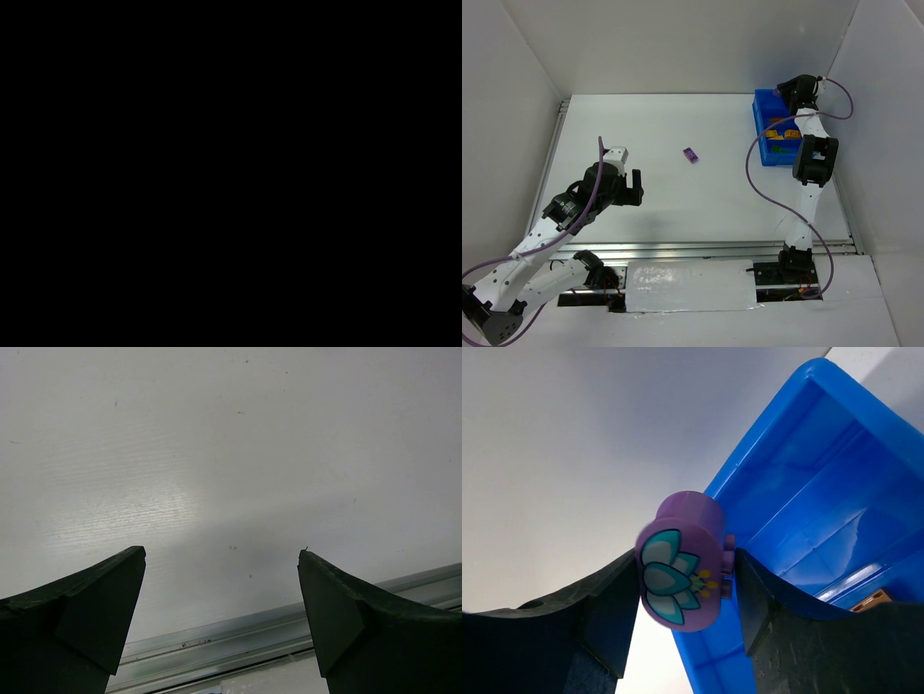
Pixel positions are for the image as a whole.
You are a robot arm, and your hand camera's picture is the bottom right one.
Prompt: How far is the blue tray at [809, 491] in front of your fingers, counting only the direction they point? No need to be exact.
Response: 8 cm

Prompt: Sideways, where's the blue tray at [809, 491] compared to the fingertips? No need to be exact.
Response: 9 cm right

Prompt: Is the fingertip distance to the purple lego at [684, 572] shorter than 4.1 cm? (yes/no)
Response: yes

